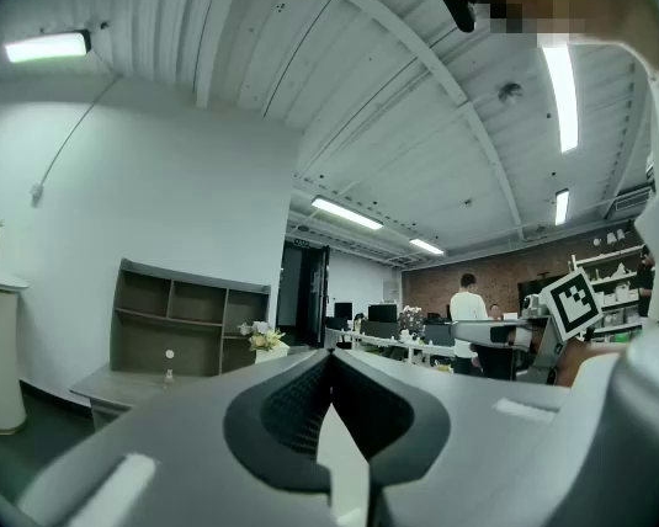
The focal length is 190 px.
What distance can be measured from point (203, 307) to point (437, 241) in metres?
4.75

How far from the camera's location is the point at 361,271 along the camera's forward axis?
4.96 metres

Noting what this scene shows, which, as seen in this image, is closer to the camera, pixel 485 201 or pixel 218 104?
pixel 218 104

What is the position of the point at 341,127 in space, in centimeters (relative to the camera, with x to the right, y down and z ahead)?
(12.2, -133.3, 156.7)

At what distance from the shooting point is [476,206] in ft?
8.42

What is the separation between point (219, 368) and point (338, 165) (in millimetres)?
2290

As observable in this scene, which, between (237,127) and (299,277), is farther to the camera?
(299,277)

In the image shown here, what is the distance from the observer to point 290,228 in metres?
3.74

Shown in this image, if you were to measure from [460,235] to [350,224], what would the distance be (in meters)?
2.61

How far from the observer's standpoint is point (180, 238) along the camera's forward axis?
0.94 meters

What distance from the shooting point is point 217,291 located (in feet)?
3.37

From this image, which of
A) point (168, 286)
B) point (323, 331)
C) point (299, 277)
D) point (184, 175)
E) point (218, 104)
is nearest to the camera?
point (168, 286)

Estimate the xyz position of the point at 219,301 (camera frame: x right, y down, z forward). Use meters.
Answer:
(-0.666, 0.232, 1.027)

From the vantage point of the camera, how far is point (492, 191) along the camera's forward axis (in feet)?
7.01

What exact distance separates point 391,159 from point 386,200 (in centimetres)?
94.3

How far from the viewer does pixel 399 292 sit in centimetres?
507.2

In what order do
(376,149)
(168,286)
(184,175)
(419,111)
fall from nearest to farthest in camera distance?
(168,286), (184,175), (419,111), (376,149)

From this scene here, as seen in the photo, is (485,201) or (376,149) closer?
(376,149)

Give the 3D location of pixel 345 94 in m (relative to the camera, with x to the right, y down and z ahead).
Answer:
(0.137, -1.426, 1.228)

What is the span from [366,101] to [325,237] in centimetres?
313.6

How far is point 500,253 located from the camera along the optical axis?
132.78 inches

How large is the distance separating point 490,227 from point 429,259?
1808mm

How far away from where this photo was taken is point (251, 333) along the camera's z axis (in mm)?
966
